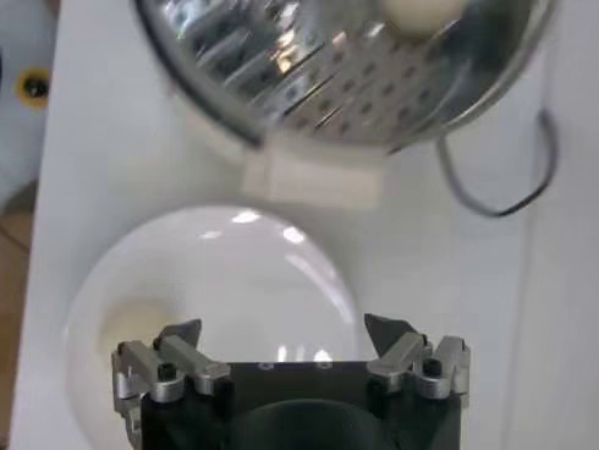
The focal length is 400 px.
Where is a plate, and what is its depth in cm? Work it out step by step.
Location: (219, 264)
Edges: (68, 364), (329, 260)
Apparent size = √((329 − 68)² + (364 − 260)²) = 281 px
Real size ≈ 28.9 cm
Depth = focal length × real size ÷ apparent size = 400 × 28.9 ÷ 281 = 41.1 cm
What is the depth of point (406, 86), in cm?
32.8
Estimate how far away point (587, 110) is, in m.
0.528
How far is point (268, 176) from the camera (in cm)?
26.0
